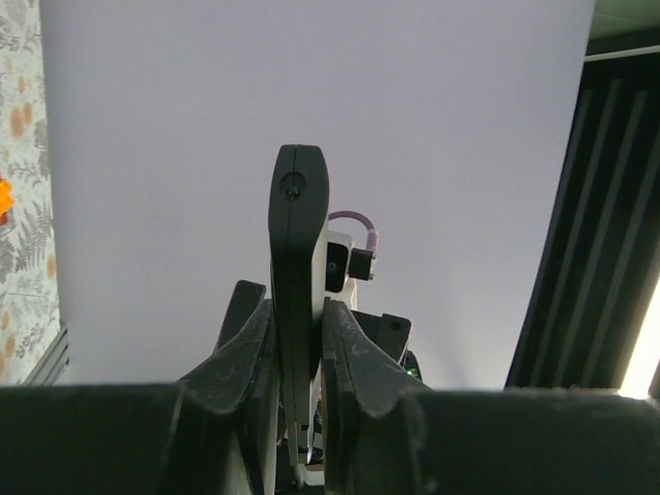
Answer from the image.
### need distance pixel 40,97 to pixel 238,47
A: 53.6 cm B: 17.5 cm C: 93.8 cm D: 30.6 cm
D

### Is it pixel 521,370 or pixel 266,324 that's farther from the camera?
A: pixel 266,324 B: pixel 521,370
B

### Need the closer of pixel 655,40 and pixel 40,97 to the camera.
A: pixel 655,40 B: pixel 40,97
B

